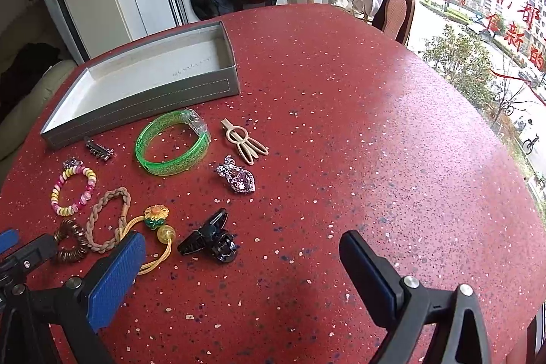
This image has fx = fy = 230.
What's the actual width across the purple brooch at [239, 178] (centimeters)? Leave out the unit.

1.7

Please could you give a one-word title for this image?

Accessories

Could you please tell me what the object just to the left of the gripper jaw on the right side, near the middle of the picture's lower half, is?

It is a dark, shiny claw-style hair clip.

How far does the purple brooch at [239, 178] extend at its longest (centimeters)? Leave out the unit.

3.2

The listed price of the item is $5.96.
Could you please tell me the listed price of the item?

It is $5.96.

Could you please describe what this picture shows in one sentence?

Hair accessories, bracelets and a shallow grey box lie on a speckled red table, with black and blue gripper parts visible at the lower edges.

